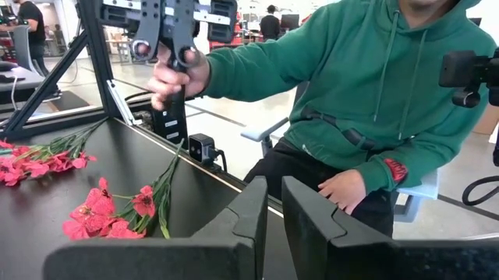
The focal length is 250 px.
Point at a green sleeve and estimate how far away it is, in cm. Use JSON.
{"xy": [259, 69], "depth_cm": 51.6}
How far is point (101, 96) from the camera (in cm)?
71.3
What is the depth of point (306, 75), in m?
0.583
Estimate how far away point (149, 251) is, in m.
0.035
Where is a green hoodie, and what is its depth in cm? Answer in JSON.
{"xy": [368, 61], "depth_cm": 50.8}
